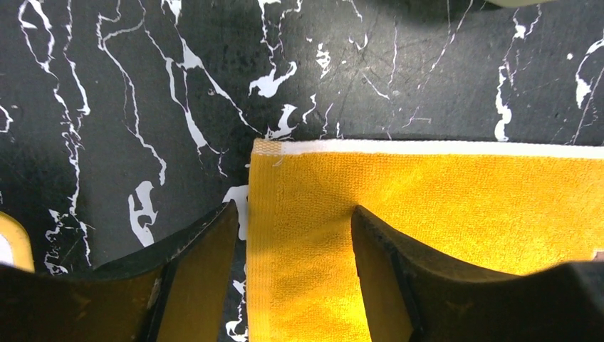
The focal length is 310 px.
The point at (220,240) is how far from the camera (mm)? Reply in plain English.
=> From the viewpoint of this photo, the point at (220,240) is 123 millimeters away.
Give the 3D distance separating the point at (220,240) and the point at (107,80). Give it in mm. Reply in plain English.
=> The 3D distance between the point at (220,240) and the point at (107,80) comes to 83 millimeters.
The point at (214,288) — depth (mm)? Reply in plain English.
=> The depth of the point at (214,288) is 116 millimeters.
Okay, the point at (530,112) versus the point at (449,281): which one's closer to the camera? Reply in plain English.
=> Looking at the point at (530,112) and the point at (449,281), the camera sits closer to the point at (449,281).
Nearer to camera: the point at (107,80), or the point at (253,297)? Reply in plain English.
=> Of the point at (107,80) and the point at (253,297), the camera is closer to the point at (107,80).
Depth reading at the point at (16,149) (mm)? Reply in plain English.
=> Measured from the camera, the point at (16,149) is 137 millimeters away.
